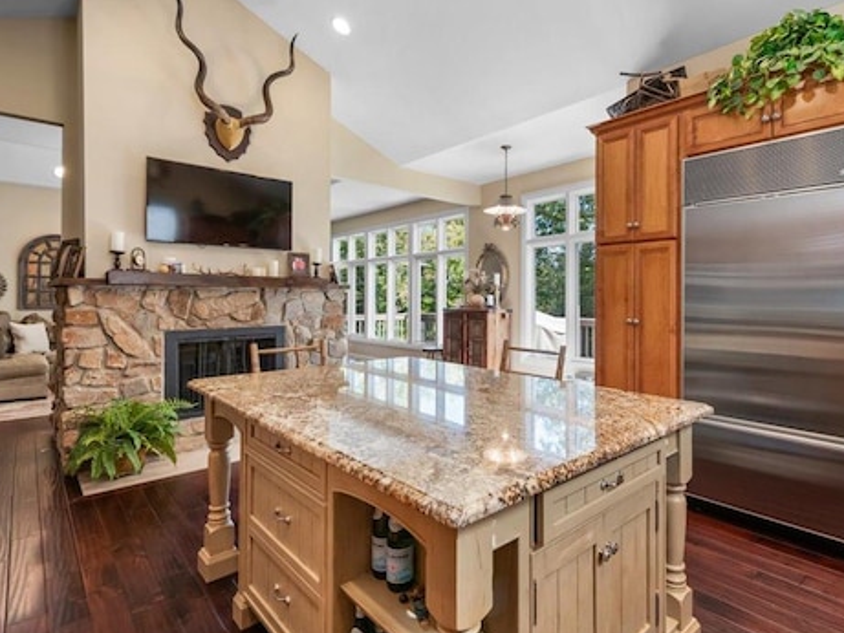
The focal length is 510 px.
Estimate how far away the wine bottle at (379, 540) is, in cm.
145.5
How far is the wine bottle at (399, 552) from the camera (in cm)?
136.9
